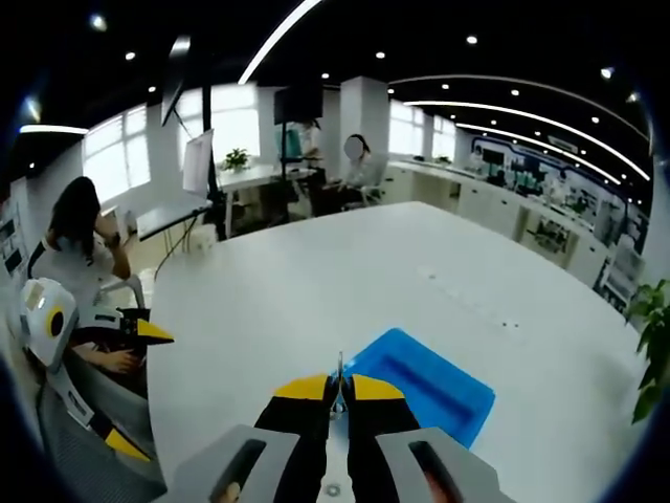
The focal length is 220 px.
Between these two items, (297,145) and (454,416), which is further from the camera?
(297,145)

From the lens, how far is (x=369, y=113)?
3.33 meters

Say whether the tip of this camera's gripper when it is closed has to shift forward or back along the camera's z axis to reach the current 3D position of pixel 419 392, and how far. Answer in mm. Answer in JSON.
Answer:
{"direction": "forward", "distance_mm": 115}

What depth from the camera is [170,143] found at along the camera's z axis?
259.7 cm

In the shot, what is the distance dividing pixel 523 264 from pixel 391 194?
2.97 metres

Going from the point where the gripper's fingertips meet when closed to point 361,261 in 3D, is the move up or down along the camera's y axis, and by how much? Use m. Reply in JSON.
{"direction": "up", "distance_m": 0.078}

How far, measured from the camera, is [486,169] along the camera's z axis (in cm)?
400.7

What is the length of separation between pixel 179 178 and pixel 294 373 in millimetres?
4327

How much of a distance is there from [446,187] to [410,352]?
3.78 m

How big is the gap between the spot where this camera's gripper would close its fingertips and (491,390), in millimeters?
196

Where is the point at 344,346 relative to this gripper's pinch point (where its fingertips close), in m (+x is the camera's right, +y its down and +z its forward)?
(0.007, 0.054, 0.188)

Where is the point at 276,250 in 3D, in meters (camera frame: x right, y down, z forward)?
(-0.159, -0.046, 0.564)

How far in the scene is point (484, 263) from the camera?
53.2cm

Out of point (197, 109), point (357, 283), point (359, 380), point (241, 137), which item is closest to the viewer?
point (359, 380)

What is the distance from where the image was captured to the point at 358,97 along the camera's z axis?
310.7 centimetres

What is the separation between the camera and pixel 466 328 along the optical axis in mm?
335

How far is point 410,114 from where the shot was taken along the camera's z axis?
453.2cm

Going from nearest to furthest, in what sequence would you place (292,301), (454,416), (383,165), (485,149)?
1. (454,416)
2. (292,301)
3. (383,165)
4. (485,149)

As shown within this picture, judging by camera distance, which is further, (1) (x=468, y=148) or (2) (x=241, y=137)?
(1) (x=468, y=148)

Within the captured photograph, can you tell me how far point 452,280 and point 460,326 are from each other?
0.15 m

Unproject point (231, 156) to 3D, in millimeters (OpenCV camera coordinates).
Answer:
(-1429, -1508, 2467)

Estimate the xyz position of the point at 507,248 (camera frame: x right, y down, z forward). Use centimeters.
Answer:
(61.2, -7.1, 62.6)

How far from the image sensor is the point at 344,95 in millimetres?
3296

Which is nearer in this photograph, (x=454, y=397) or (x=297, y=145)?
(x=454, y=397)

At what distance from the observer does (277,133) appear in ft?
5.33

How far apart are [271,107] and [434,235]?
14.590ft

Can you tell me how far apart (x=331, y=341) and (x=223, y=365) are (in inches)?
6.61
